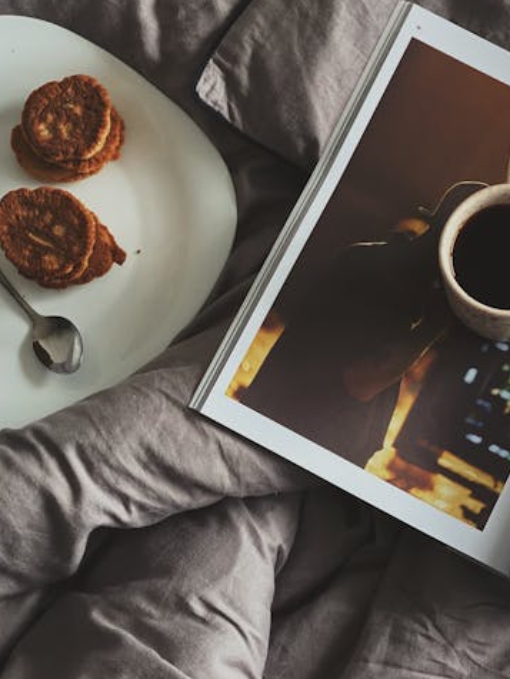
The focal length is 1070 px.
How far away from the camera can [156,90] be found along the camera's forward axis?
0.80 m

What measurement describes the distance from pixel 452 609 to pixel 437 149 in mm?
308

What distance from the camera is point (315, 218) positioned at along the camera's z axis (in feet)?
2.39

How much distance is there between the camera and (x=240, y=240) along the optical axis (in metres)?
0.80

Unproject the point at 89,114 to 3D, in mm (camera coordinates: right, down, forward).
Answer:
(-120, -163, 770)

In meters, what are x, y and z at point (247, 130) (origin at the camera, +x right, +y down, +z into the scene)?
(-0.01, -0.15, 0.78)

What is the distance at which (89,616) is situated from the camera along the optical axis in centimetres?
69

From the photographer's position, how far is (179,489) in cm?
69

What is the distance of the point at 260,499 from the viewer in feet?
2.36

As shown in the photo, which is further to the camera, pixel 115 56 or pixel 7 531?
pixel 115 56

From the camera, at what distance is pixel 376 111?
2.43ft

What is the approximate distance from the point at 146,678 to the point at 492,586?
227 mm

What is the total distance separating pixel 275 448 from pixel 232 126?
255mm

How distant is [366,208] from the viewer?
729mm

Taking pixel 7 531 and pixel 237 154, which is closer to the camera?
pixel 7 531

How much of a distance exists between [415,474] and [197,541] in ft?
0.48

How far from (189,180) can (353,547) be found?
29cm

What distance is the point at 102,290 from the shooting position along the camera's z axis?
30.4 inches

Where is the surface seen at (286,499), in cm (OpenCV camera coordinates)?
(2, 11, 72)

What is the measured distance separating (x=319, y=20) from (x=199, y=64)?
0.10 m
